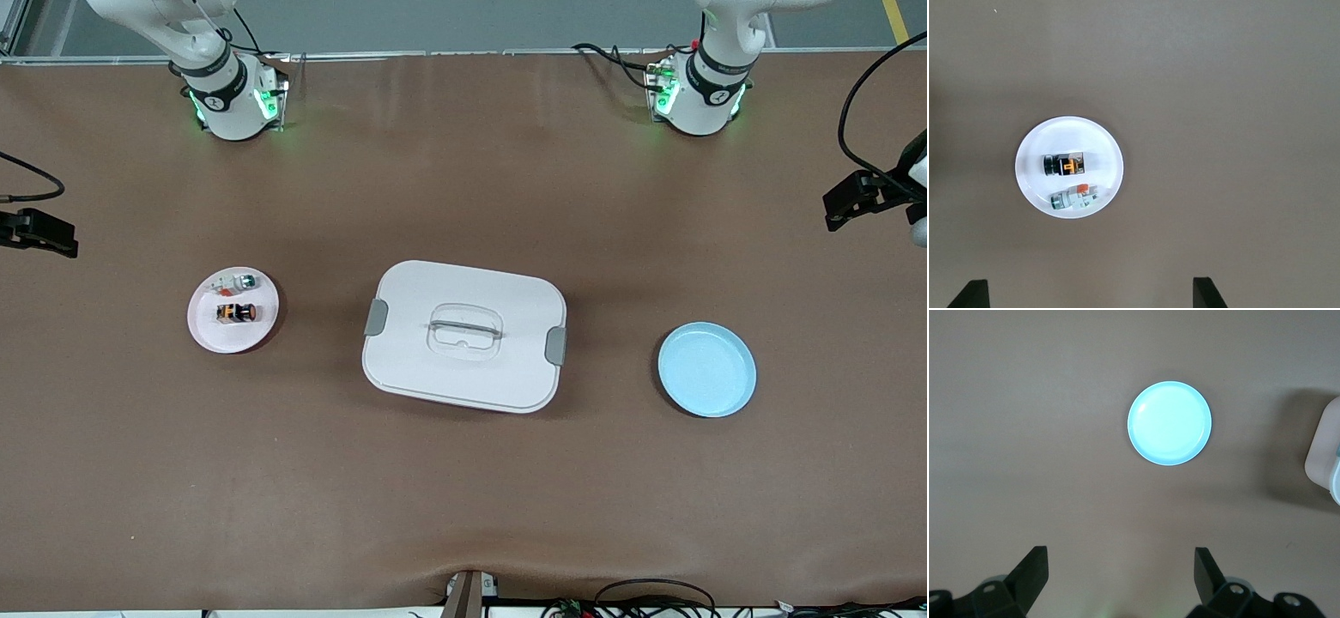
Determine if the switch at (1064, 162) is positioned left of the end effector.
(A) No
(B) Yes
(B)
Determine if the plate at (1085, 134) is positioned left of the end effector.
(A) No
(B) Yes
(B)
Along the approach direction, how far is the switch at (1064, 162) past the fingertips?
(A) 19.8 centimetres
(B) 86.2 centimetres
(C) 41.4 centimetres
(C)
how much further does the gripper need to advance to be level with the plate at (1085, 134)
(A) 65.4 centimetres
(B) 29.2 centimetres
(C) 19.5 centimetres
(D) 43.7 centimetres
(D)
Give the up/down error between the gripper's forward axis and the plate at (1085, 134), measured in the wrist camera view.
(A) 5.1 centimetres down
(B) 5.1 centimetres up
(B)
